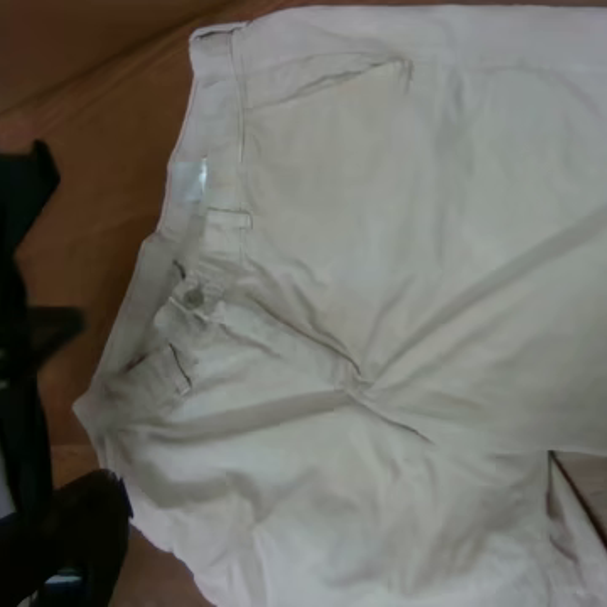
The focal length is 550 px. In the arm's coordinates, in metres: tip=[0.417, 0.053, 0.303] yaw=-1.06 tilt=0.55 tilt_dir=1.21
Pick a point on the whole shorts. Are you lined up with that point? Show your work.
Whole shorts: pixel (523, 287)
Going straight down, the gripper lands at: (549, 345)
Offset right in the image ≈ -0.019 m
Offset up in the image ≈ 0.040 m
Image right, in the arm's axes = (cos(yaw), sin(yaw)) = (cos(-1.06), sin(-1.06)) = (0.489, -0.872)
Image up, in the arm's axes = (-sin(yaw), cos(yaw)) = (0.872, 0.489)
Move = offset right × image right + offset up × image up = -0.019 × (0.489, -0.872) + 0.040 × (0.872, 0.489) = (0.026, 0.036) m
New position = tip + move = (0.417, 0.053) + (0.026, 0.036) = (0.443, 0.089) m
Distance to move = √(0.026² + 0.036²) = 0.044 m
Lined up (within 0.02 m)? 0.044 ≥ 0.02, so no
